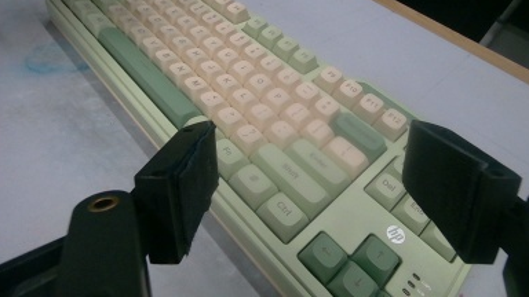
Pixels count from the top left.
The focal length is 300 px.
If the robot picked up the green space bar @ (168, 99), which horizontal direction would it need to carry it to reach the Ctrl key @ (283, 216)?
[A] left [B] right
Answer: B
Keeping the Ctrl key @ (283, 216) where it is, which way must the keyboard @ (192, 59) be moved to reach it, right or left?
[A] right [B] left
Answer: A
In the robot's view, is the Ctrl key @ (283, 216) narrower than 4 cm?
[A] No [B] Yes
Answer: B
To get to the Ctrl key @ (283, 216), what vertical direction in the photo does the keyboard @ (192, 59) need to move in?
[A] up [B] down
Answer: B
